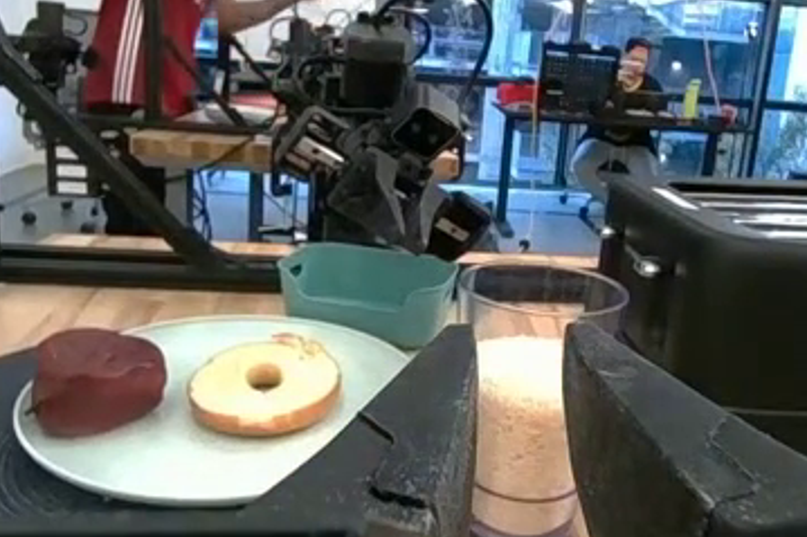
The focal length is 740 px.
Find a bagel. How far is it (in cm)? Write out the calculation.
Location: (268, 385)
Edges: (191, 407), (337, 370)
Size in pixels = √((337 - 191)² + (407 - 370)²) = 151 px
Physical size ≈ 10.1 cm
Distance = focal length · physical size / size in pixels = 740 · 10.1 / 151 = 49.5 cm
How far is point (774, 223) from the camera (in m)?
0.470
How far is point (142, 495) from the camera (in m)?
0.372
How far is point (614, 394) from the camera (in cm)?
8.2
